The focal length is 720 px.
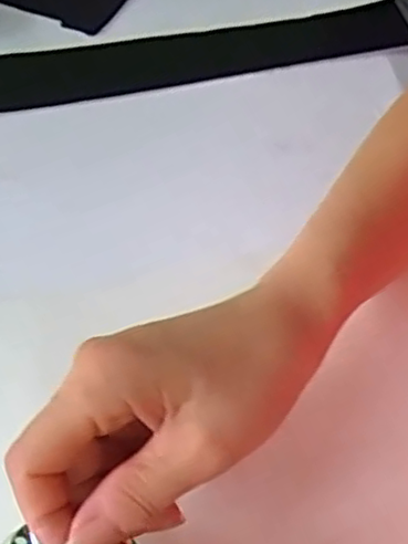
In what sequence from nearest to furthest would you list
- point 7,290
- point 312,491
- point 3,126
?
1. point 312,491
2. point 7,290
3. point 3,126

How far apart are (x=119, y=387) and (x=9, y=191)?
0.732 ft

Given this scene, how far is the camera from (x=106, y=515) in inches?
9.65

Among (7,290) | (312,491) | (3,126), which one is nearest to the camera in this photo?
(312,491)

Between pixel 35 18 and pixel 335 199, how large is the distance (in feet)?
0.90

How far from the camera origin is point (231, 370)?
9.83 inches

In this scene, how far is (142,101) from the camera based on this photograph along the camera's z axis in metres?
0.45

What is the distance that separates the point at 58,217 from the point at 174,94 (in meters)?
0.11

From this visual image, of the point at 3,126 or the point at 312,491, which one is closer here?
the point at 312,491

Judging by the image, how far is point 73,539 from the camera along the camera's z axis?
245 mm

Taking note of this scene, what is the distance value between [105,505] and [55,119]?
0.27 m

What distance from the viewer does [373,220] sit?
0.32 metres

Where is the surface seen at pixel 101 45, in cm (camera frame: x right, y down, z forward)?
(-6.7, -14.7, 48.4)

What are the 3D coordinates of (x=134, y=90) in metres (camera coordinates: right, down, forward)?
(-0.042, -0.111, 0.451)

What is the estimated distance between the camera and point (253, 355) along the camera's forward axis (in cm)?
25.5

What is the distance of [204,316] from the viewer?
0.902 feet

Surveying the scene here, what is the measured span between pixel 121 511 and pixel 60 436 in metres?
0.03

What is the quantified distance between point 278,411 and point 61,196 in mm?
219

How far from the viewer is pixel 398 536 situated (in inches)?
11.82

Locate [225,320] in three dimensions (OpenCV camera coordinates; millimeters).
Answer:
(8, 18, 273)

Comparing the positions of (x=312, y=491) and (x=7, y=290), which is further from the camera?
(x=7, y=290)

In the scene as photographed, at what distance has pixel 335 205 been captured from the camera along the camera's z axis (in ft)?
1.09
